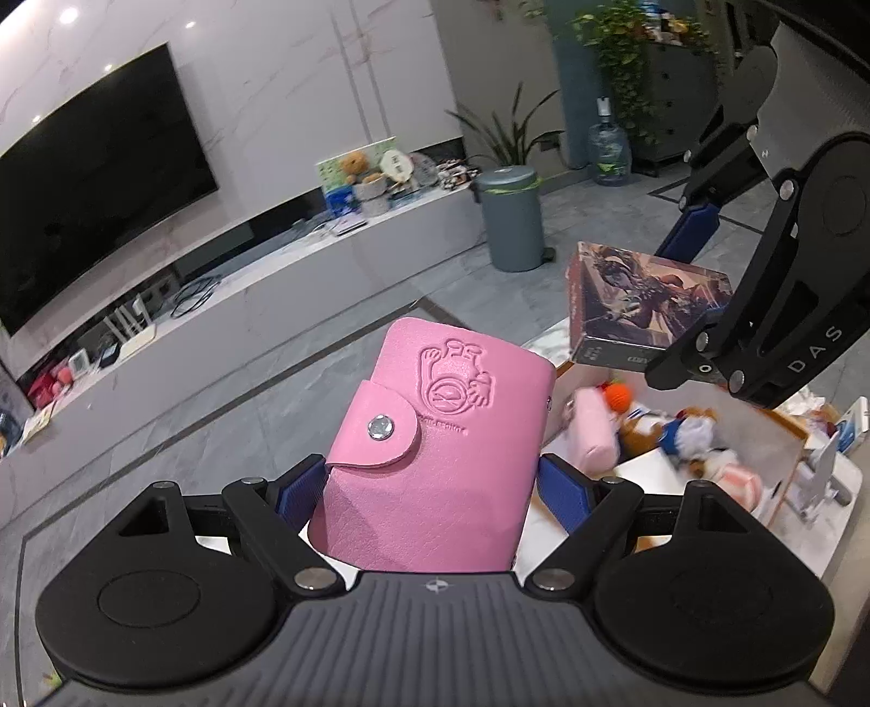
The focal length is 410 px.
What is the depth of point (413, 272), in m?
1.659
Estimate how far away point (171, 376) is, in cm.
132.7
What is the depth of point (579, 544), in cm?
7.2
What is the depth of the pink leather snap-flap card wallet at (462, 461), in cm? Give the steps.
Actual size ≈ 6.9 cm
Edges: (339, 431), (534, 479)
Size in pixels = √((534 - 339)² + (479 - 431)²) = 201 px
Depth = focal length × actual size / size in pixels = 410 × 6.9 / 201 = 14.1 cm
